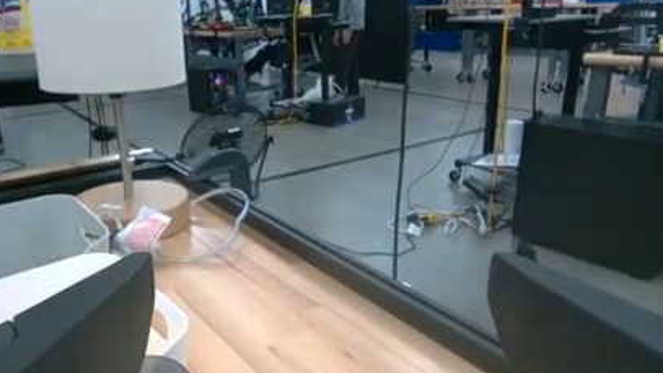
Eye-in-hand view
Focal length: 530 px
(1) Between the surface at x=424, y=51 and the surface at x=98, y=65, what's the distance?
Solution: 6.07 m.
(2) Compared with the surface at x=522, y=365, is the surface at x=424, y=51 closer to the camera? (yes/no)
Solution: No.
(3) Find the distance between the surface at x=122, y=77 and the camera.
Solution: 0.52 m.
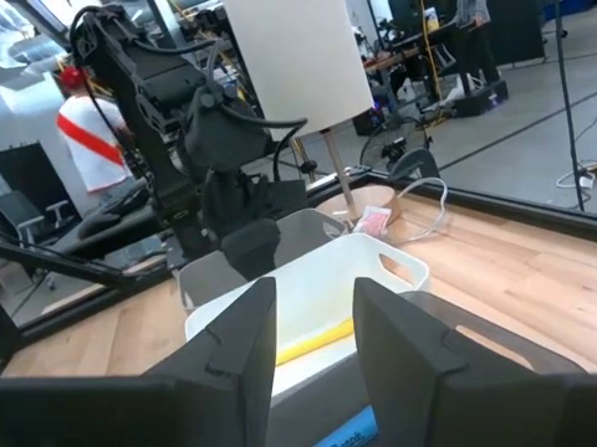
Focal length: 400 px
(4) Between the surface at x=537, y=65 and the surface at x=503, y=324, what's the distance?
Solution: 6.01 m.
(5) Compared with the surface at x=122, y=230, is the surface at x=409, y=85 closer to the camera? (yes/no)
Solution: No.
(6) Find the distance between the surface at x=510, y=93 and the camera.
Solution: 4.49 m.
